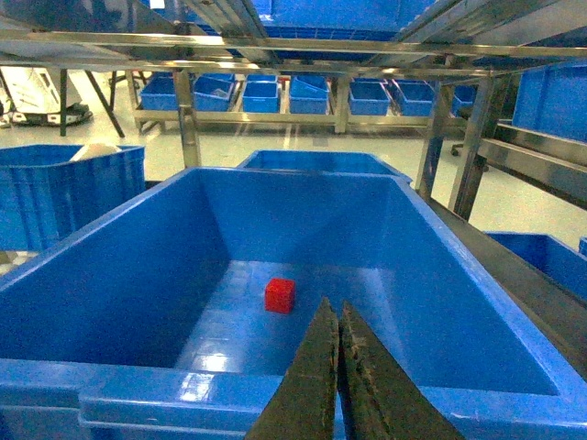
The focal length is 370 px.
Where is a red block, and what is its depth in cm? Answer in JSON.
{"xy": [280, 291], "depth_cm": 51.2}
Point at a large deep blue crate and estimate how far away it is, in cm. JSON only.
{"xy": [263, 159], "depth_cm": 99.9}
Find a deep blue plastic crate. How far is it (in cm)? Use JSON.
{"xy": [51, 196], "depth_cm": 66.0}
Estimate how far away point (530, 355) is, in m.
0.197
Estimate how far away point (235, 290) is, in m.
0.574
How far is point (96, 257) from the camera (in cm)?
34.1
